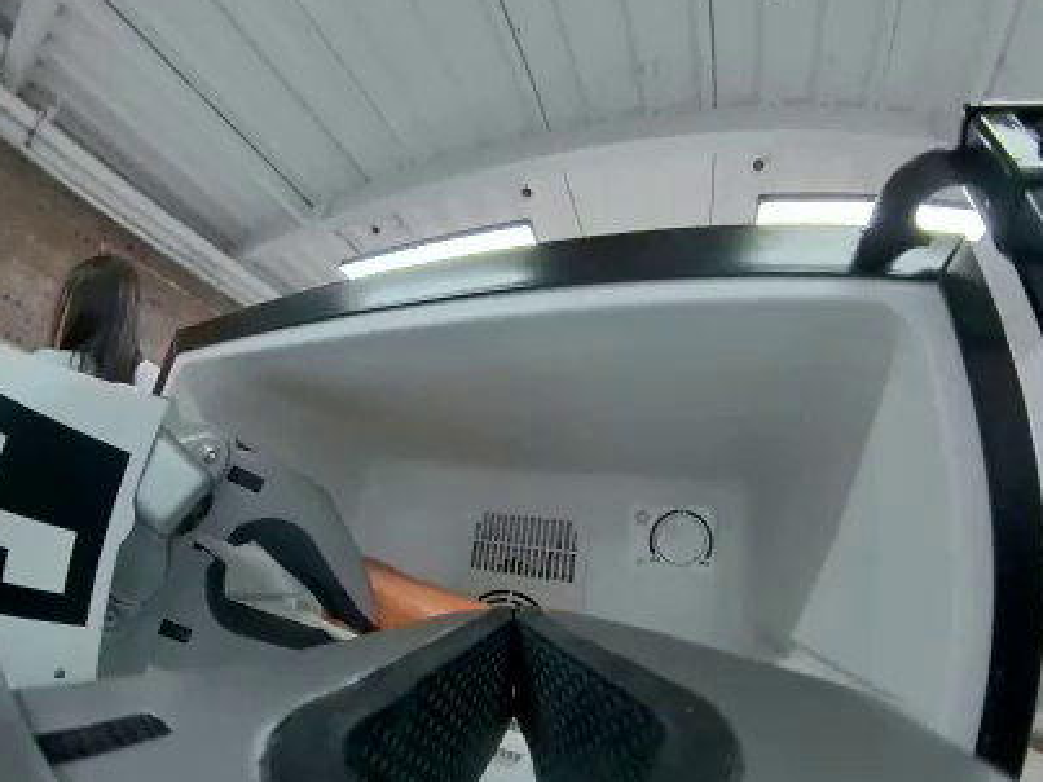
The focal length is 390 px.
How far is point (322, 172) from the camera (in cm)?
185.3
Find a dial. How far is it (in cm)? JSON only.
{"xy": [679, 534], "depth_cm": 26.8}
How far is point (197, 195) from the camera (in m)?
1.96
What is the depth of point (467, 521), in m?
0.33
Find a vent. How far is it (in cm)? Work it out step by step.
Pixel: (524, 545)
Endpoints: (471, 541), (577, 553)
Span in the image = sqrt((577 - 471)^2 + (553 - 541)^2) = 107 px
Actual span ≈ 8.9 cm
Distance = focal length * actual span / span in the image = 390 * 8.9 / 107 = 32.4 cm
